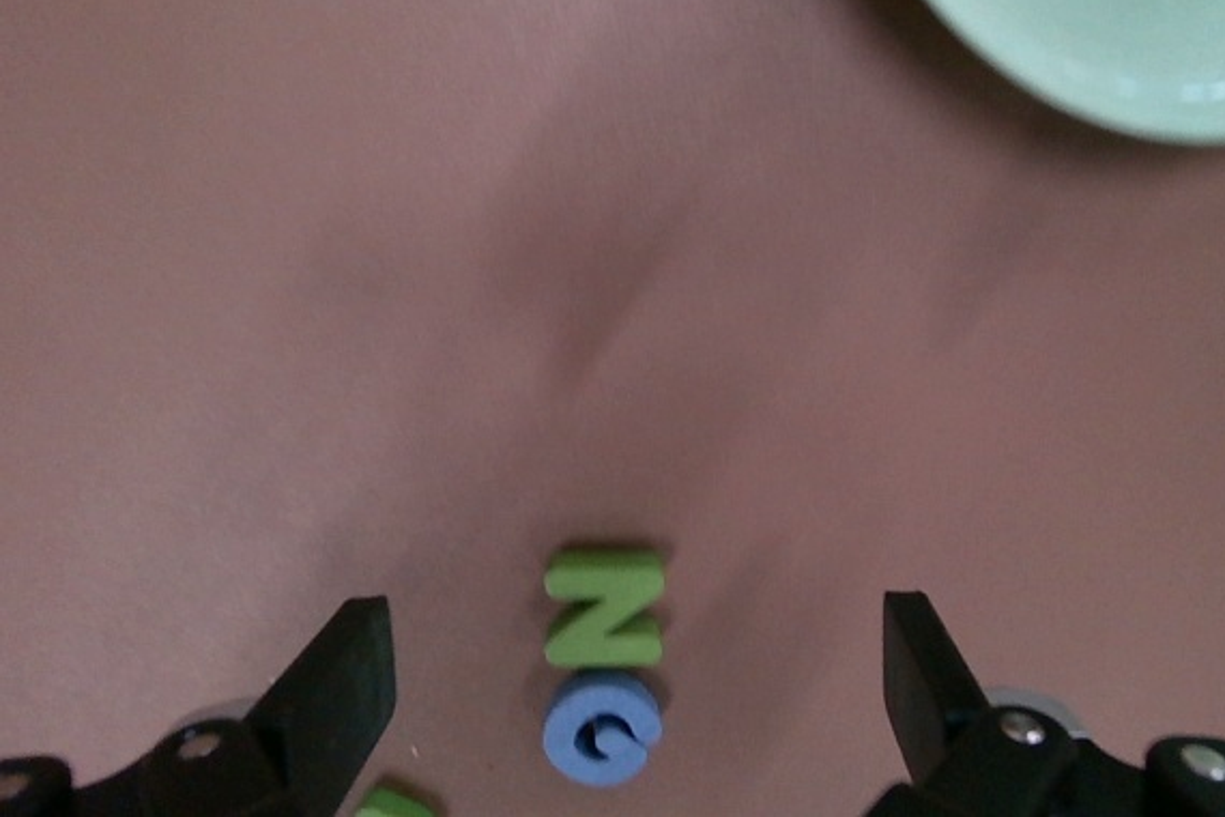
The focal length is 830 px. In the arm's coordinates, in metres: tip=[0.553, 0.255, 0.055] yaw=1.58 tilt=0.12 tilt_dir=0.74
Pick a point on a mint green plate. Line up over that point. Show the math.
Mint green plate: at (1211, 22)
Where the gripper would land: (631, 480)
Gap right in the image ≈ 0.149 m
Gap up in the image ≈ 0.117 m
Image right, in the arm's axes = (cos(yaw), sin(yaw)) = (cos(1.58), sin(1.58)) = (-0.009, 1.000)
Image up, in the arm's axes = (-sin(yaw), cos(yaw)) = (-1.000, -0.009)
Move = gap right × image right + gap up × image up = 0.149 × (-0.009, 1.000) + 0.117 × (-1.000, -0.009) = (-0.118, 0.148) m
Target = tip + move = (0.553, 0.255) + (-0.118, 0.148) = (0.435, 0.403) m
Length of the move = √((-0.118)² + 0.148²) = 0.189 m
Lined up already (within 0.02 m)? 0.189 ≥ 0.02, so no
